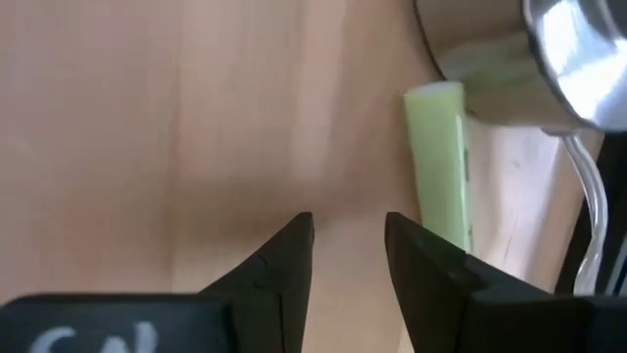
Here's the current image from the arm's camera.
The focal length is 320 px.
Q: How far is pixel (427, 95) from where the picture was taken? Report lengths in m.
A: Around 0.098 m
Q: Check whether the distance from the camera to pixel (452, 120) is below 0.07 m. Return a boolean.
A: False
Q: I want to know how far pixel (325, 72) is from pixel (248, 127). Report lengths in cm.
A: Around 3.0 cm
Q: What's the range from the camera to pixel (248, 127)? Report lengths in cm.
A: Around 9.7 cm
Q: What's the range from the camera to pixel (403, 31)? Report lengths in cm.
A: Around 10.6 cm
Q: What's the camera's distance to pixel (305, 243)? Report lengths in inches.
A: Around 3.5 in
